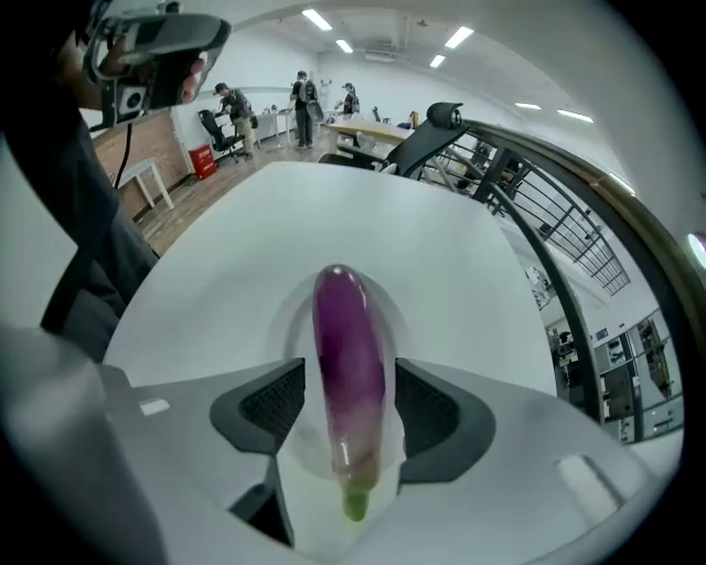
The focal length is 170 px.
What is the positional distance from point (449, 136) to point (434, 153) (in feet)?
0.433

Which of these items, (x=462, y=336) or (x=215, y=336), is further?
(x=462, y=336)

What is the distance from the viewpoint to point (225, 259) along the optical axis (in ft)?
0.586

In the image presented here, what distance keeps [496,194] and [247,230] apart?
2.589 ft

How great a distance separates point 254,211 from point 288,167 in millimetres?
202

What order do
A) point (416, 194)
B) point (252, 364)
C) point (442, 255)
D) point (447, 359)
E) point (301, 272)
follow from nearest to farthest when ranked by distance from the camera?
point (252, 364) < point (447, 359) < point (301, 272) < point (442, 255) < point (416, 194)

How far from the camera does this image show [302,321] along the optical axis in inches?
5.90

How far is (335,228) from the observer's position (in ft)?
0.759

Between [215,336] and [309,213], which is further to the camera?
[309,213]

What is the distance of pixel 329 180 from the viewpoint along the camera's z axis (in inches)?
12.63

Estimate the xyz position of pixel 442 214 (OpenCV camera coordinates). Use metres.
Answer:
(0.181, -0.135, 0.303)

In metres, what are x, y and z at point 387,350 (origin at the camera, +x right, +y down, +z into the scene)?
(0.031, 0.064, 0.145)

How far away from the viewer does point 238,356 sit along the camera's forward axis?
0.411ft

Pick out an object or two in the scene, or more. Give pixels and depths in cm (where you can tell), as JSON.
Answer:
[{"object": "plate", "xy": [296, 321], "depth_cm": 14.9}, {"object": "eggplant", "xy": [350, 343]}]

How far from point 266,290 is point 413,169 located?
98.2cm

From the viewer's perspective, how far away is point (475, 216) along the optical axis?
32.6cm

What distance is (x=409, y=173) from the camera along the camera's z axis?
2.683ft

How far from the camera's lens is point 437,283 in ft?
0.653
